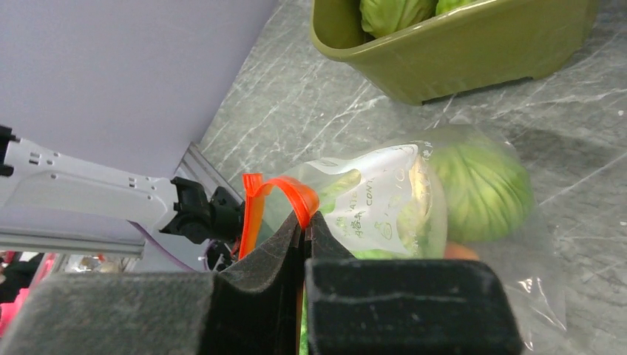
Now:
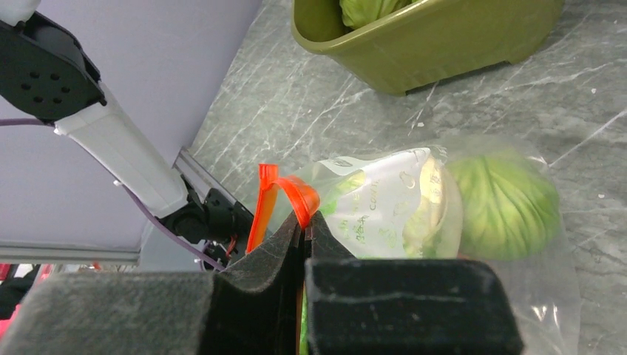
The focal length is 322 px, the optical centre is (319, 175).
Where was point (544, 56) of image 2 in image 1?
[569, 74]
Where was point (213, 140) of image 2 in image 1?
[222, 137]
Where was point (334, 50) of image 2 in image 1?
[352, 59]
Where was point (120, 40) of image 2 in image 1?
[134, 33]
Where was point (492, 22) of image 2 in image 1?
[519, 38]
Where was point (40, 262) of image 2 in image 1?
[44, 251]
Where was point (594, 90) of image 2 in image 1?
[621, 112]
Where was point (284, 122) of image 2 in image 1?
[295, 124]
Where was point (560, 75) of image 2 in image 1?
[586, 95]
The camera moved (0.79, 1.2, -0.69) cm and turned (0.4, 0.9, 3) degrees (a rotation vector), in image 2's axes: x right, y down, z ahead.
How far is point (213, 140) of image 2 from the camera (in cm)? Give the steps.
Match in image 1: (222, 137)
Lens distortion: small
With the camera's turn undone = (222, 137) rotated by (-0.4, -0.9, -3) degrees = (215, 144)
Disparity in y = 144 - 140 = 4 px, too small to triangulate
Estimated depth: about 72.3 cm
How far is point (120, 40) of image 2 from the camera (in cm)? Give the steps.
Match in image 1: (134, 33)
Lens distortion: small
With the camera's turn undone = (134, 33) rotated by (-0.4, -0.9, -3) degrees = (121, 44)
Disparity in y = 44 - 40 = 4 px, too small to triangulate
Estimated depth: about 61.1 cm
